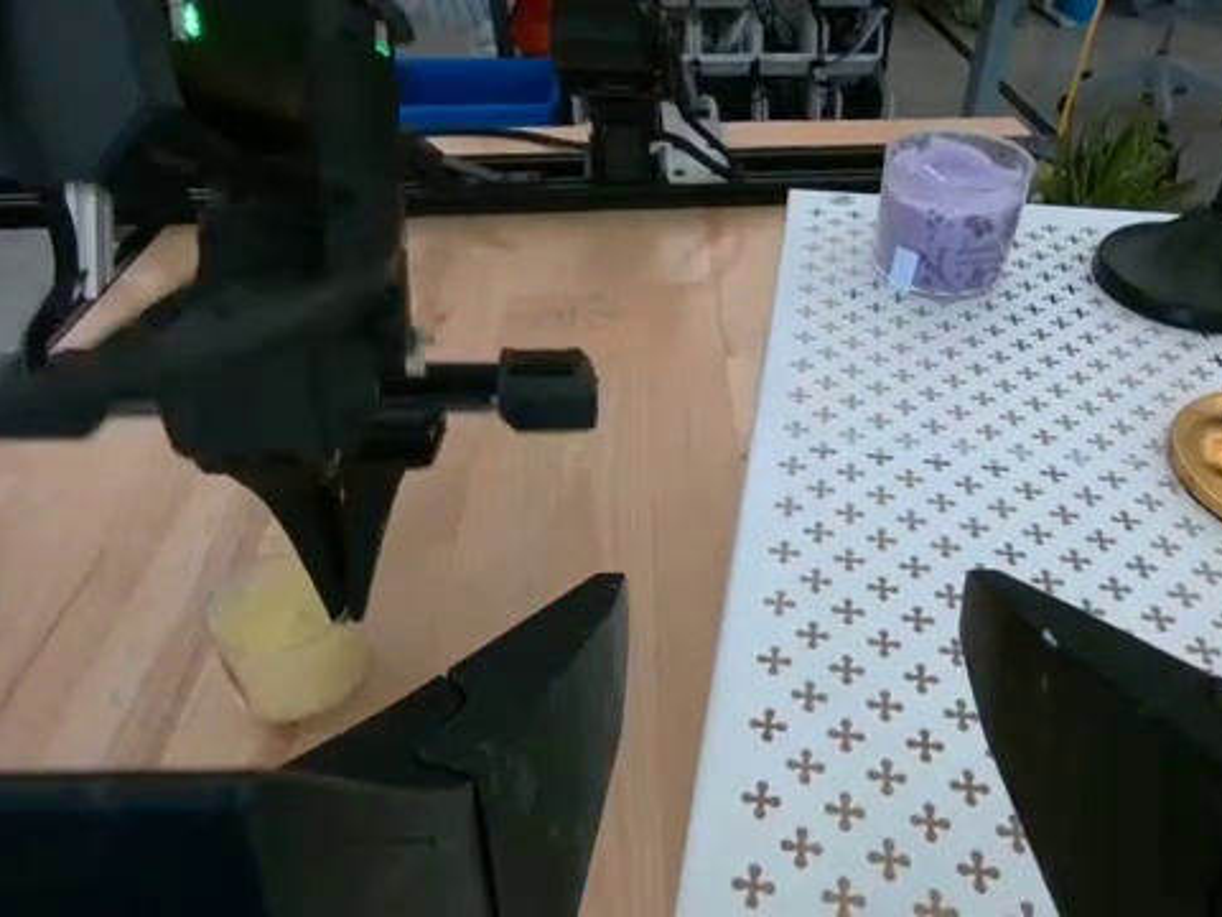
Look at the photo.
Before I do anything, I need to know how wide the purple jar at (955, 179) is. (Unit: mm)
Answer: The real-world width of the purple jar at (955, 179) is close to 47 mm.
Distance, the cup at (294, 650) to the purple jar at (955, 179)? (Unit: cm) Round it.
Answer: The straight-line distance between the cup at (294, 650) and the purple jar at (955, 179) is 29 cm.
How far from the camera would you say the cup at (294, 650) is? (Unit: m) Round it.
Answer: The estimated depth of the cup at (294, 650) from the camera is 0.30 m.
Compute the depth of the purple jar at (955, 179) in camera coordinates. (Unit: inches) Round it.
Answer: Seen from the camera, the purple jar at (955, 179) lies at a depth of 11 in.
